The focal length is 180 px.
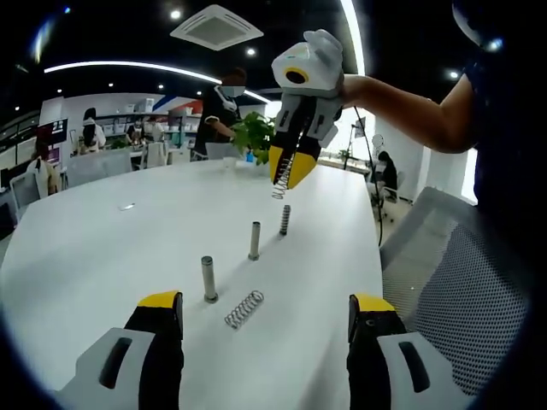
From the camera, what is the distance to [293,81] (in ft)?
0.551

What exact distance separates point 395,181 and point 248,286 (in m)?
3.710

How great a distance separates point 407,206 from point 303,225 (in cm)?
493.3

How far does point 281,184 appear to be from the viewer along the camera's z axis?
222 millimetres

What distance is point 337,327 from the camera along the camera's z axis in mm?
157

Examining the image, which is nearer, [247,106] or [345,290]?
[345,290]

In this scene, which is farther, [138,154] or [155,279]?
[138,154]

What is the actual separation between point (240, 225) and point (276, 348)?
0.260 meters

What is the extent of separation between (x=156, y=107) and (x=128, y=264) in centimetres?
523.1

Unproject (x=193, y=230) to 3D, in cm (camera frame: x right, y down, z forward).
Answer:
(-14.7, 3.6, 32.4)

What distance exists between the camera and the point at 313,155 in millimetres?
198

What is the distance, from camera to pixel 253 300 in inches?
7.39

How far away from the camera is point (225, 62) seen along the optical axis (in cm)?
306.4

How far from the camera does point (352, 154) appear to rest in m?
3.840

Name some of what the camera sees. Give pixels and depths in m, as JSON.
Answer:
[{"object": "loose spring", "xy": [244, 308], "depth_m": 0.176}]

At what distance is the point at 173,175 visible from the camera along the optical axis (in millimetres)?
770

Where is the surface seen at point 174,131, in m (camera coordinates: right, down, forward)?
(-2.099, -1.756, 3.306)

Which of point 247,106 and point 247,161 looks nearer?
point 247,161
